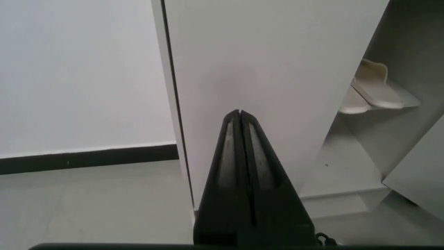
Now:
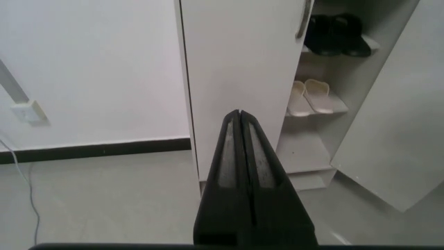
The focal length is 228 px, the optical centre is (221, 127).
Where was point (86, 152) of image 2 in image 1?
[43, 163]
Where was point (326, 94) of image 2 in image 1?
[383, 80]
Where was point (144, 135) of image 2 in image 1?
[120, 140]
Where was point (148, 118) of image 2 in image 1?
[124, 117]
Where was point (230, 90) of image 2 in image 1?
[246, 60]
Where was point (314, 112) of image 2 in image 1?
[372, 107]
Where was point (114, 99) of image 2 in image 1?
[72, 90]
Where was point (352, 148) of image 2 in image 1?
[430, 162]
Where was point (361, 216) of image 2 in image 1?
out of view
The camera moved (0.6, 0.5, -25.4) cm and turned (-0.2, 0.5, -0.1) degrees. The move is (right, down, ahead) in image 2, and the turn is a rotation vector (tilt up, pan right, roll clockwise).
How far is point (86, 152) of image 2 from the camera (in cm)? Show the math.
Same point in image 1: (43, 163)
Lens distortion: small
With the camera's turn undone = (43, 163) rotated by (0.2, -0.5, 0.1) degrees = (40, 162)
Shift in x = 40 - 86 = -46 px
Pixels from centre = 40 - 221 = -181 px
Depth = (focal length * move right - pixels from centre * move ahead) / shift = (228 * 0.6 - (-181) * (-25.4)) / (-46) = (136.8 - 4597.4) / (-46) = -4460.6 / (-46) = 97.0 cm
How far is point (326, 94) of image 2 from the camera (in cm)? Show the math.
Same point in image 1: (383, 80)
Lens distortion: small
With the camera's turn undone = (383, 80) rotated by (0.2, -0.5, 0.1) degrees = (380, 80)
Shift in x = 380 - 326 = 54 px
Pixels from centre = 380 - 221 = 159 px
Depth = (focal length * move right - pixels from centre * move ahead) / shift = (228 * 0.6 - 159 * (-25.4)) / 54 = (136.8 - (-4038.6)) / 54 = 4175.4 / 54 = 77.3 cm
